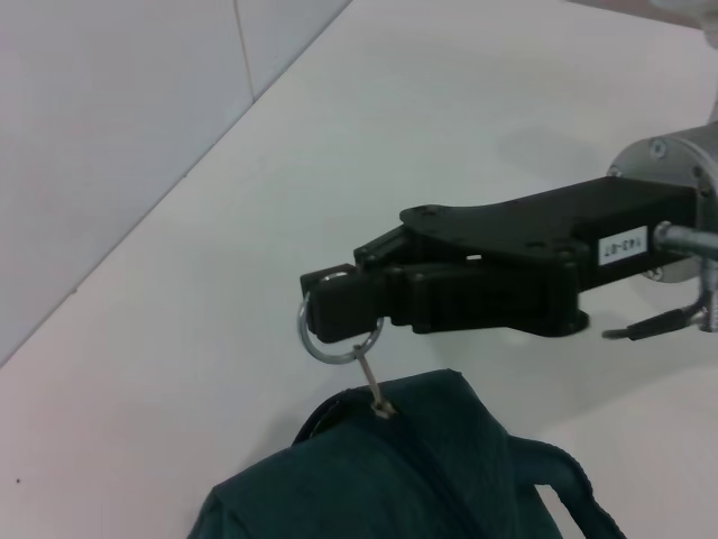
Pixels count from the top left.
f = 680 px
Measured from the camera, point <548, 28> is 0.668m away.
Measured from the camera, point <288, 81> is 0.622m away.
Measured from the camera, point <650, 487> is 0.381m away.
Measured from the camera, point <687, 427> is 0.403m away.
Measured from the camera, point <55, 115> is 0.411m away.
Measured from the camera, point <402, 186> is 0.538m away.
